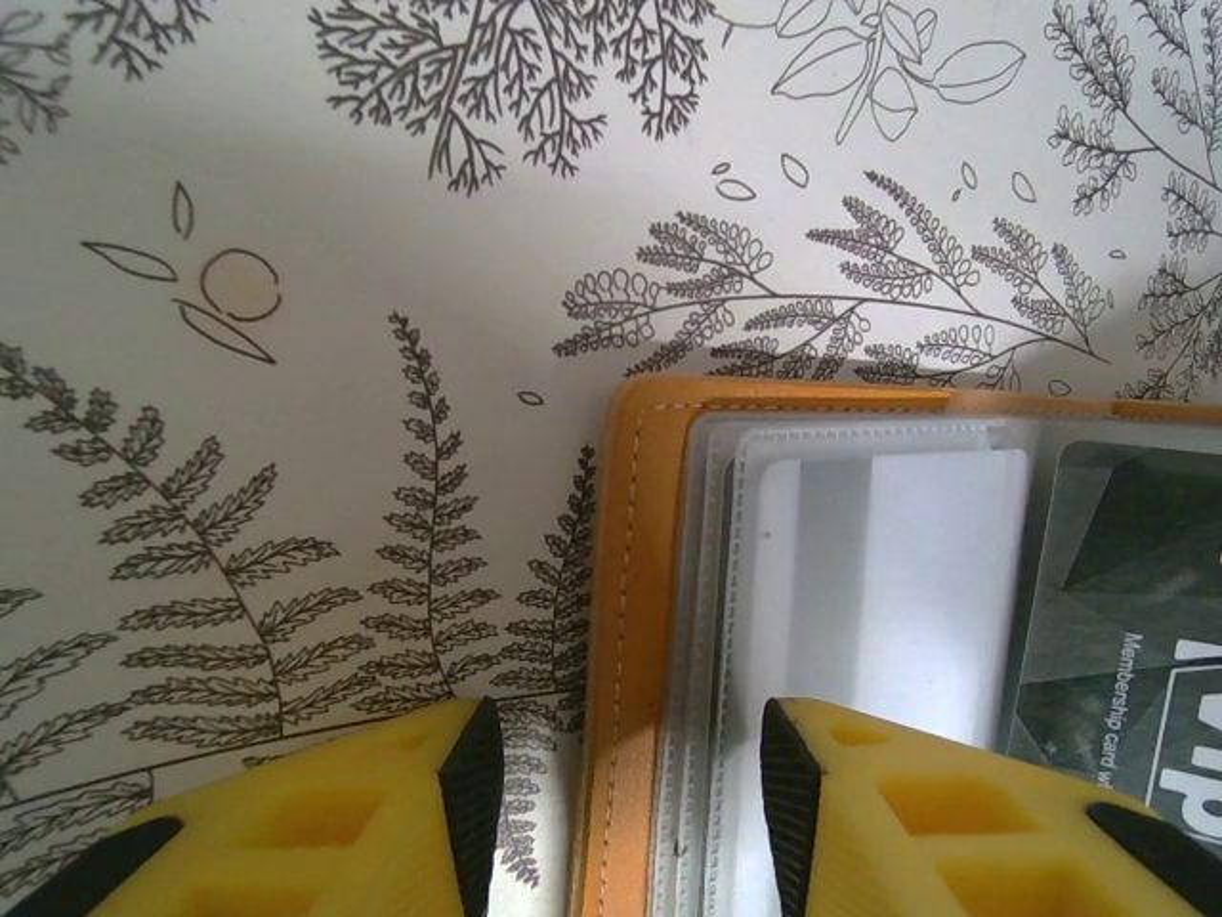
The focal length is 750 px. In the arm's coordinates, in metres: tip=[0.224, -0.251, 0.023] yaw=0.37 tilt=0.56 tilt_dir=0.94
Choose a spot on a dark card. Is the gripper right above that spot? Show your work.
Dark card: pixel (1127, 612)
Where the gripper would land: (631, 732)
Offset right in the picture ~ 0.066 m
Offset up in the picture ~ 0.011 m
Picture right, in the arm's axes = (cos(yaw), sin(yaw)) = (cos(0.37), sin(0.37)) = (0.932, 0.362)
Picture up, in the arm's axes = (-sin(yaw), cos(yaw)) = (-0.362, 0.932)
Move = offset right * picture right + offset up * picture up = 0.066 * (0.932, 0.362) + 0.011 * (-0.362, 0.932) = (0.058, 0.034) m
Target = tip + move = (0.224, -0.251) + (0.058, 0.034) = (0.282, -0.217) m
Distance to move = sqrt(0.058**2 + 0.034**2) = 0.067 m
Lined up (within 0.02 m)? 0.067 >= 0.02, so no
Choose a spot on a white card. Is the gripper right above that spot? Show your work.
White card: pixel (898, 574)
Where the gripper would land: (631, 732)
Offset right in the picture ~ 0.038 m
Offset up in the picture ~ 0.017 m
Picture right, in the arm's axes = (cos(yaw), sin(yaw)) = (cos(0.37), sin(0.37)) = (0.932, 0.362)
Picture up, in the arm's axes = (-sin(yaw), cos(yaw)) = (-0.362, 0.932)
Move = offset right * picture right + offset up * picture up = 0.038 * (0.932, 0.362) + 0.017 * (-0.362, 0.932) = (0.029, 0.030) m
Target = tip + move = (0.224, -0.251) + (0.029, 0.030) = (0.253, -0.221) m
Distance to move = sqrt(0.029**2 + 0.030**2) = 0.042 m
Lined up (within 0.02 m)? 0.042 >= 0.02, so no
